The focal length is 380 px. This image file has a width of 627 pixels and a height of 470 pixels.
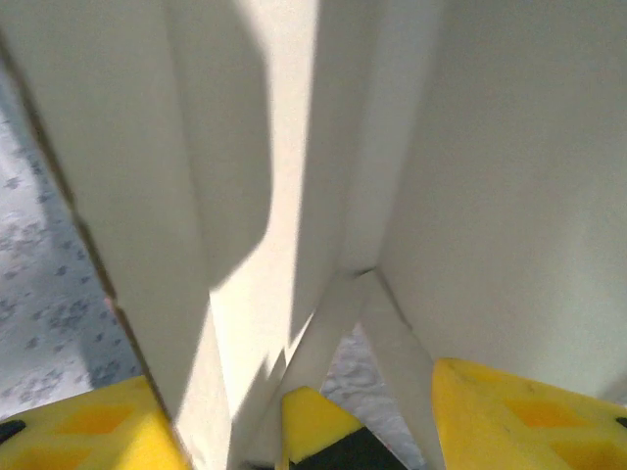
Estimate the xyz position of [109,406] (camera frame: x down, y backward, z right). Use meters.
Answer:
(0.032, -0.072, -0.039)

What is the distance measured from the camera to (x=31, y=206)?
0.407m

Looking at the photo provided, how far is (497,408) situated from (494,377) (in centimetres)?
1.3

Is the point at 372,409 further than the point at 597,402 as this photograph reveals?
Yes

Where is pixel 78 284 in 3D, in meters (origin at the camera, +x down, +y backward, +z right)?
(0.061, -0.473, -0.294)

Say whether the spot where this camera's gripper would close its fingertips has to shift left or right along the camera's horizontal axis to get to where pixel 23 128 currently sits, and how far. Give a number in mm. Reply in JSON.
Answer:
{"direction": "left", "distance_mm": 290}

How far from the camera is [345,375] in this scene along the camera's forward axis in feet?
1.122

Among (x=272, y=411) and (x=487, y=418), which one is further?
(x=272, y=411)

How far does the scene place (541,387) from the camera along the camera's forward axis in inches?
2.90

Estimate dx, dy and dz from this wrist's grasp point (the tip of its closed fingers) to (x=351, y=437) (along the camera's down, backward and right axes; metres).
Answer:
(0.052, -0.071, 0.015)

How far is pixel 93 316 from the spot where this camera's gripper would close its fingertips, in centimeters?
50.6

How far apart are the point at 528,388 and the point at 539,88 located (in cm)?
14.2

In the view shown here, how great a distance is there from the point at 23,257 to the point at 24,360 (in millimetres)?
122

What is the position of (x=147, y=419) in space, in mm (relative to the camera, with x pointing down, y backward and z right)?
(33, -69, -30)

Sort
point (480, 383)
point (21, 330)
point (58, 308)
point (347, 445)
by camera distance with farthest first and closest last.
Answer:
point (58, 308) > point (21, 330) > point (347, 445) > point (480, 383)

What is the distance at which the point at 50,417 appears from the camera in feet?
0.219

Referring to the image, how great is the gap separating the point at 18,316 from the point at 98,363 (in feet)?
0.455

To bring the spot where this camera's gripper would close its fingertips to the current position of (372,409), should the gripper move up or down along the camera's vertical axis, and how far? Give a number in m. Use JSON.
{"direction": "down", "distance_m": 0.126}

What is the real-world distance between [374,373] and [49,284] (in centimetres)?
38.2

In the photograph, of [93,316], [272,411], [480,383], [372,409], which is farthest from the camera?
[93,316]

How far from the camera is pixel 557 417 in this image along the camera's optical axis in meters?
0.069

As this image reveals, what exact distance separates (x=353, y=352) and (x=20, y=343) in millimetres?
378

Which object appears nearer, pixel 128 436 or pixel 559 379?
pixel 128 436

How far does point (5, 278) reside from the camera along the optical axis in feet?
1.308

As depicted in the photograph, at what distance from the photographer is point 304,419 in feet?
0.566

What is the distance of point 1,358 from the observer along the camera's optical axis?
1.347 feet

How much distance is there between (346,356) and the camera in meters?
0.327
